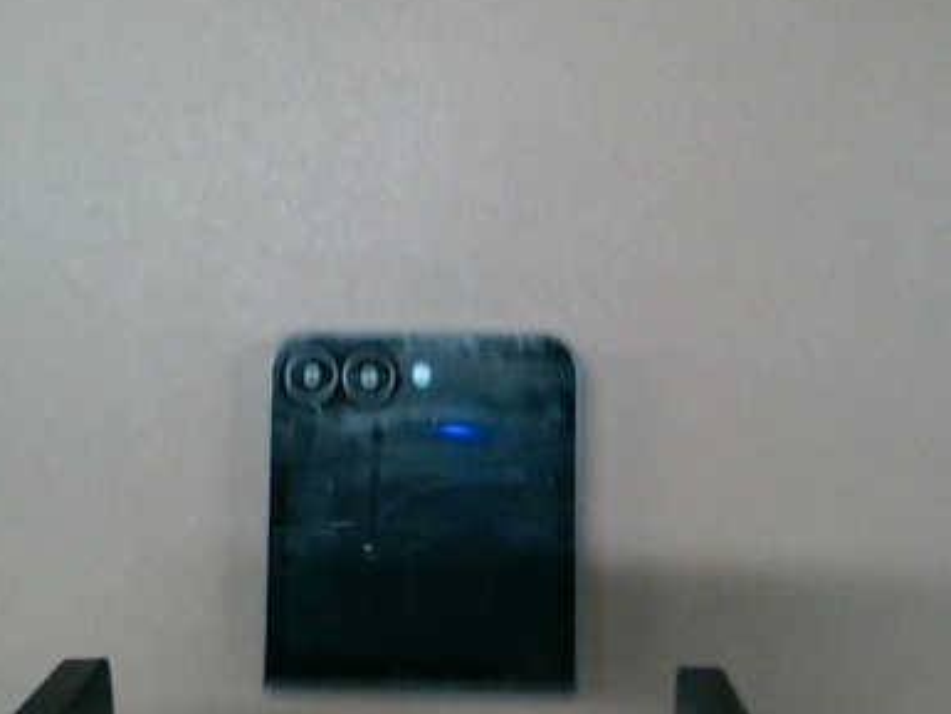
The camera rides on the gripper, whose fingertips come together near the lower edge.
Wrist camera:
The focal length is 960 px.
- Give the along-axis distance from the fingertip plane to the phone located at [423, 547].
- 57 millimeters
